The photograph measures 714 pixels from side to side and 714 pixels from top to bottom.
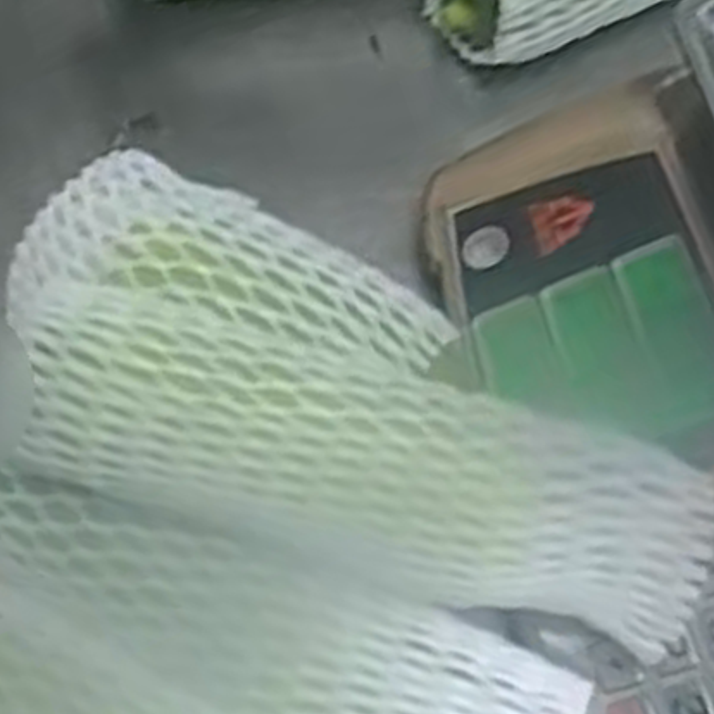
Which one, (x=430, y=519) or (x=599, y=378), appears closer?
(x=430, y=519)

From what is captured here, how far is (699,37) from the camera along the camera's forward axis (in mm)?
486

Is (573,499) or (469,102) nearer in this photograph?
(573,499)

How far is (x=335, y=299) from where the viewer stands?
1.583 ft

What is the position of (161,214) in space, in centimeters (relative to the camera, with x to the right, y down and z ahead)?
(-7.4, -5.4, 50.2)

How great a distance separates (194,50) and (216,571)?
287 millimetres

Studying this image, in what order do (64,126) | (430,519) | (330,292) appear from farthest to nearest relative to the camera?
(64,126) > (330,292) > (430,519)

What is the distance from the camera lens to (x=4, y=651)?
0.45m

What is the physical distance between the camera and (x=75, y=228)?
0.50 meters

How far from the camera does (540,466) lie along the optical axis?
0.43m

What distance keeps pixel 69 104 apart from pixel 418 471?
0.30 m

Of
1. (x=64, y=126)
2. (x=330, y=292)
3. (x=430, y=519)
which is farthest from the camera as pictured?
(x=64, y=126)

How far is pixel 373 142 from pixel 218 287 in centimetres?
17.5

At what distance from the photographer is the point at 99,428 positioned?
42.1 cm

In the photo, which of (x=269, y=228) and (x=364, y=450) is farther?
(x=269, y=228)

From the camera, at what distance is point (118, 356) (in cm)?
42.4

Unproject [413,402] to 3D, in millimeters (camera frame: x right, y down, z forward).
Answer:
(18, 15, 434)

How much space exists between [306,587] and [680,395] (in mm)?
152

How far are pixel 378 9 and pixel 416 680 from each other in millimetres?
334

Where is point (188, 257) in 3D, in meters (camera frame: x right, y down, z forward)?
(-0.061, -0.036, 0.485)

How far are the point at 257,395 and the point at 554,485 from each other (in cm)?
9.8

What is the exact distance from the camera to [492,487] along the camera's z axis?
0.42m

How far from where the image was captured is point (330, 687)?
44.3 centimetres
